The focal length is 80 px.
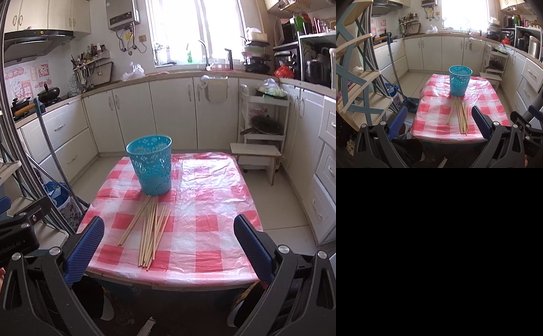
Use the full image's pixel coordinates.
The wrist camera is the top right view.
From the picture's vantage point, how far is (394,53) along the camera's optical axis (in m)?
1.146

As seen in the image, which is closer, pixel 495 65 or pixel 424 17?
pixel 495 65

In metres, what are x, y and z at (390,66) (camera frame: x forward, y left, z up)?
(1.106, 0.782, 0.282)

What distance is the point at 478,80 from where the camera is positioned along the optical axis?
614 millimetres

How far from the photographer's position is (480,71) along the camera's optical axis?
1342 millimetres

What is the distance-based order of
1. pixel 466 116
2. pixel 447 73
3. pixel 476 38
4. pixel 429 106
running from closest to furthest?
pixel 466 116 < pixel 429 106 < pixel 476 38 < pixel 447 73

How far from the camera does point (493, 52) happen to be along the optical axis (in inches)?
34.35

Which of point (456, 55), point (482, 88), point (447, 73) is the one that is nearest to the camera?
point (482, 88)

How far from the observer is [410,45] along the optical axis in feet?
4.374

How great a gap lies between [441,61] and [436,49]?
24.9cm

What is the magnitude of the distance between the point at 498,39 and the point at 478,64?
811 millimetres

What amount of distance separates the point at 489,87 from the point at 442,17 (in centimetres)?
174.3

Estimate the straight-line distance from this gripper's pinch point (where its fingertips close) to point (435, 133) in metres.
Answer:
0.235

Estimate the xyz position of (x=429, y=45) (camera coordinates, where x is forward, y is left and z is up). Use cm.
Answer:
(128.2, 16.2, 67.0)

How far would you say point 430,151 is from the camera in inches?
19.90

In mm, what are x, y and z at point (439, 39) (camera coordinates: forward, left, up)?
(1188, -2, 742)

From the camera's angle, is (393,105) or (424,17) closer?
(393,105)

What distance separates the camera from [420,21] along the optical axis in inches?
55.87

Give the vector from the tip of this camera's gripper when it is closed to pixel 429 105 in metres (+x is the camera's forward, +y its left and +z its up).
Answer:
(0.290, 0.053, -0.084)

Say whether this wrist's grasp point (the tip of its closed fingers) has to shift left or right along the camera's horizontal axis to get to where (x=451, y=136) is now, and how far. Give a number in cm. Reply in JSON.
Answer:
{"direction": "right", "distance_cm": 5.0}

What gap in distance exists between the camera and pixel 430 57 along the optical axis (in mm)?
1407

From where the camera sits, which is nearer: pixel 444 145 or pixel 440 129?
pixel 440 129

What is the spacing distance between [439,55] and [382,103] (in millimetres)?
1230

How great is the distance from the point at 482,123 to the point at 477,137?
0.916ft

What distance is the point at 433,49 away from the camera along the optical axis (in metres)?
1.312

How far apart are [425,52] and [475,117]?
144.8cm

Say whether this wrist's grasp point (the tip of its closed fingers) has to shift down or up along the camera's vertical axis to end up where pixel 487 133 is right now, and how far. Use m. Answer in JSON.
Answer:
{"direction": "down", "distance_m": 0.017}
